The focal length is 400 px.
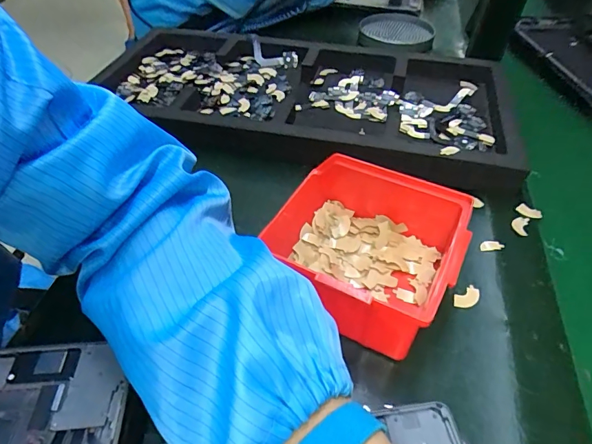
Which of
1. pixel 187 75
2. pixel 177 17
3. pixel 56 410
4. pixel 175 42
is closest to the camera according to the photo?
pixel 56 410

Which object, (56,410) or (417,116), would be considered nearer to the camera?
(56,410)

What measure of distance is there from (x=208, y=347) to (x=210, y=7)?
25.41 inches

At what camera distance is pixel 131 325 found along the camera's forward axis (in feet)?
0.670

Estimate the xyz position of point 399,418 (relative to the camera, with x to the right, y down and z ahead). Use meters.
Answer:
(0.059, 0.111, 0.228)

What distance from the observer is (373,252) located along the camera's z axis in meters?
0.329

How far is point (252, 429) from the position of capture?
6.71 inches

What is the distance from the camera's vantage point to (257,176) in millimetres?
419

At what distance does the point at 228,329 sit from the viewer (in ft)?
0.640

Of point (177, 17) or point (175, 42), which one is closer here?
point (175, 42)

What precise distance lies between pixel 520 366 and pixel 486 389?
0.030 metres

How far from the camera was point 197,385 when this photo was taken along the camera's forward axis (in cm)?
19.3

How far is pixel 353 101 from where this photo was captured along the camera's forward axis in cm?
48.5

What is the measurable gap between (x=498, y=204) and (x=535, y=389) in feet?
0.551

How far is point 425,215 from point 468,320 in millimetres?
85

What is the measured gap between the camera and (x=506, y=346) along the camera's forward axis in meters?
0.281

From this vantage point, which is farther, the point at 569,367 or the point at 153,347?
the point at 569,367

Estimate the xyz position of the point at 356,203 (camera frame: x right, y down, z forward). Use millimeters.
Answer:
(53, -16, 352)

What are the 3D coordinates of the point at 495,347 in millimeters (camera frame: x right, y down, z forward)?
(139, 88, 282)

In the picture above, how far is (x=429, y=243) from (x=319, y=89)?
25.4 cm

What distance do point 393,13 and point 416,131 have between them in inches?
11.24

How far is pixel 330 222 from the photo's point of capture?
0.347m

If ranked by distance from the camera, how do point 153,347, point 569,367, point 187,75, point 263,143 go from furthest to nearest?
1. point 187,75
2. point 263,143
3. point 569,367
4. point 153,347
